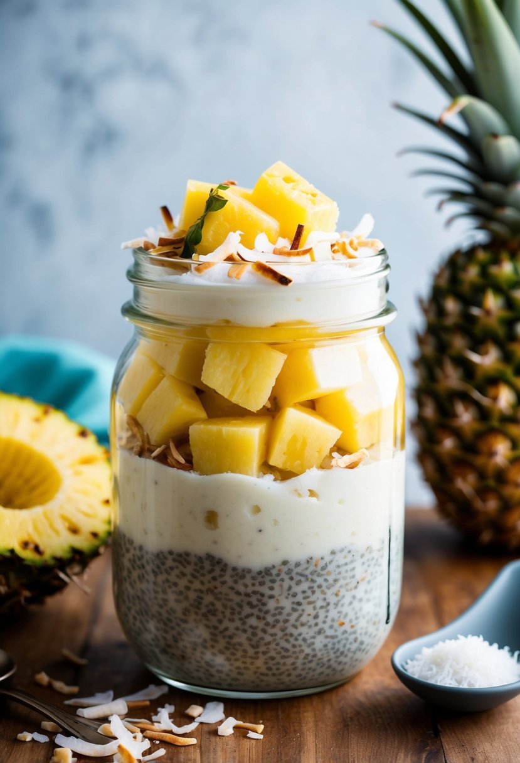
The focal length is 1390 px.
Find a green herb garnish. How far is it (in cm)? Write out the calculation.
Pixel: (200, 223)
Edges: (182, 256), (223, 184)
Apparent size = sqrt((223 - 182)^2 + (256 - 184)^2) = 83 px
Actual size: about 2.4 cm
Depth = focal length * actual size / apparent size = 1390 * 2.4 / 83 = 40.2 cm
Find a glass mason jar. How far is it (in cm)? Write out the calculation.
Pixel: (258, 476)
Edges: (254, 696), (258, 281)
Apparent size = sqrt((258 - 254)^2 + (696 - 281)^2) = 415 px
Actual size: about 11.9 cm
Depth = focal length * actual size / apparent size = 1390 * 11.9 / 415 = 39.9 cm
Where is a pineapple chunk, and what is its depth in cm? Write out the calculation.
Pixel: (226, 218)
Edges: (183, 206), (278, 231)
Apparent size = sqrt((278 - 183)^2 + (231 - 206)^2) = 98 px
Actual size: about 2.8 cm
Depth = focal length * actual size / apparent size = 1390 * 2.8 / 98 = 39.7 cm
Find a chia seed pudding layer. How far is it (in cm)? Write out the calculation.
Pixel: (257, 613)
Edges: (117, 613), (394, 613)
Apparent size = 394 - 117 = 277 px
Actual size: about 8.1 cm
Depth = focal length * actual size / apparent size = 1390 * 8.1 / 277 = 40.6 cm
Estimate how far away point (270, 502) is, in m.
0.391
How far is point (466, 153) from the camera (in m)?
0.550
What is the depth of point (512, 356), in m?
0.520
